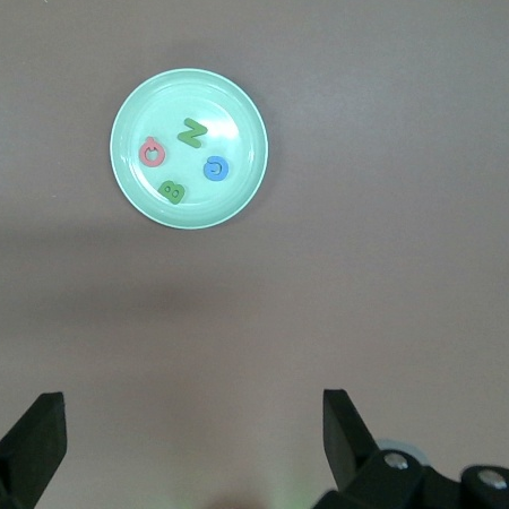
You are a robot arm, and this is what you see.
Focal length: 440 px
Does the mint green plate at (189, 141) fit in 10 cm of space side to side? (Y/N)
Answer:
N.
